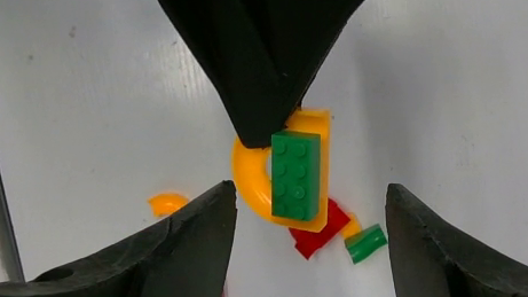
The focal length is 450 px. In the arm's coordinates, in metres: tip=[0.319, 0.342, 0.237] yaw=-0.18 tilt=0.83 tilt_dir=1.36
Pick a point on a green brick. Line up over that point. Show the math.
Green brick: at (298, 173)
Going straight down, the gripper lands at: (310, 184)
Gap right in the image ≈ -0.005 m
Gap up in the image ≈ 0.003 m
Image right, in the arm's axes = (cos(yaw), sin(yaw)) = (cos(-0.18), sin(-0.18)) = (0.984, -0.179)
Image up, in the arm's axes = (-sin(yaw), cos(yaw)) = (0.179, 0.984)
Move = gap right × image right + gap up × image up = -0.005 × (0.984, -0.179) + 0.003 × (0.179, 0.984) = (-0.004, 0.004) m
New position = tip + move = (0.319, 0.342) + (-0.004, 0.004) = (0.315, 0.346) m
Distance to move = √((-0.004)² + 0.004²) = 0.006 m
Lined up before the move (within 0.02 m)? 0.006 < 0.02, so yes
